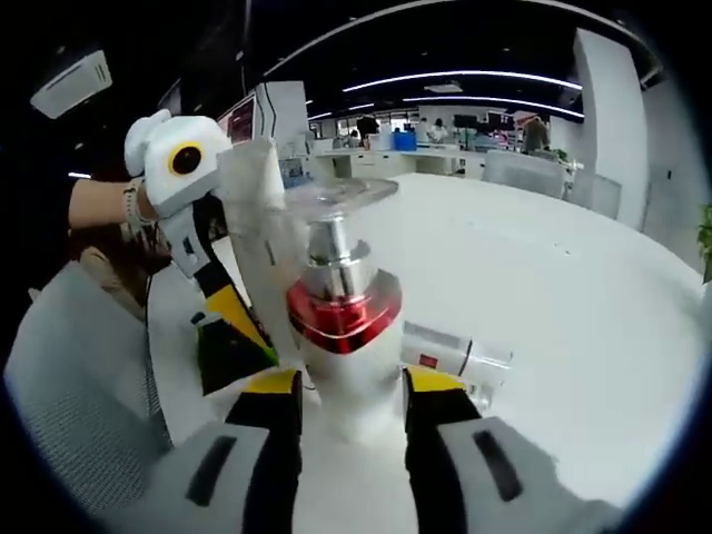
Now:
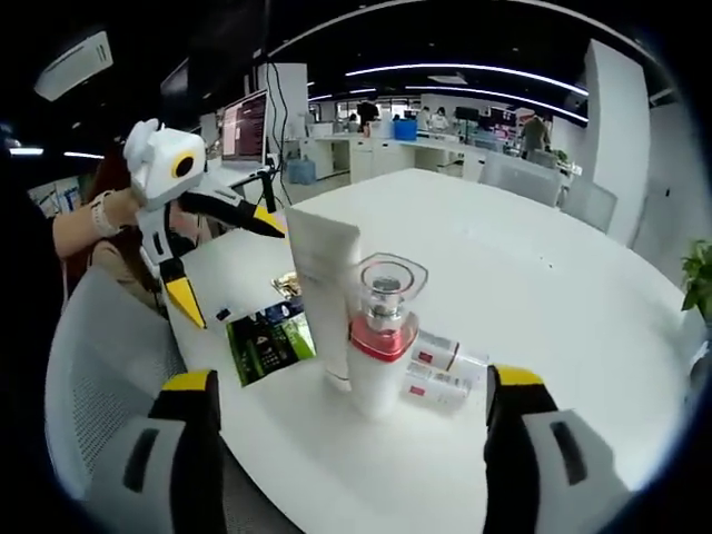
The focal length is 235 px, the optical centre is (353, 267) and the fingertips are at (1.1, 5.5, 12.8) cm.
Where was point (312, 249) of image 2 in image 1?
[241, 194]
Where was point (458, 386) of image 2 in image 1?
[476, 395]
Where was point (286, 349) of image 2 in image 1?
[257, 354]
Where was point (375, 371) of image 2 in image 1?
[328, 366]
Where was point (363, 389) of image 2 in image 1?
[329, 401]
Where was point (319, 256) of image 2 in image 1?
[246, 201]
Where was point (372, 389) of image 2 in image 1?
[338, 399]
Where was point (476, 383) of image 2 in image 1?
[499, 389]
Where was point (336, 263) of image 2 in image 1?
[258, 202]
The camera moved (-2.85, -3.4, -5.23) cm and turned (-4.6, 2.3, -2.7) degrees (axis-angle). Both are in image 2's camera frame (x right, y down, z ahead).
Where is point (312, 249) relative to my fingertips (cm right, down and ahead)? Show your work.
Same point in image 1: (241, 194)
Lens distortion: too large to triangulate
Depth by eye ≈ 14.2 cm
Right of the camera = (x - centre x) * depth / focal length = (312 - 353) * 14.2 / 235 = -2.5 cm
Down from the camera = (y - centre y) * depth / focal length = (249 - 267) * 14.2 / 235 = -1.1 cm
Offset = (right, down, depth) - fingertips = (-2.5, -1.1, 14.2) - (1.1, 5.5, 12.8) = (-3.6, -6.6, 1.4) cm
Is that point where the fingertips would close? no
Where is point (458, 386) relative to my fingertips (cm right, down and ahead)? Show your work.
Same point in image 1: (476, 395)
Lens distortion: too large to triangulate
Depth by eye ≈ 19.3 cm
Right of the camera ≈ 10.4 cm
Down from the camera ≈ 11.8 cm
Offset = (right, down, depth) - fingertips = (10.4, 11.8, 19.3) - (1.1, 5.5, 12.8) = (9.3, 6.3, 6.5) cm
Is that point where the fingertips would close? no
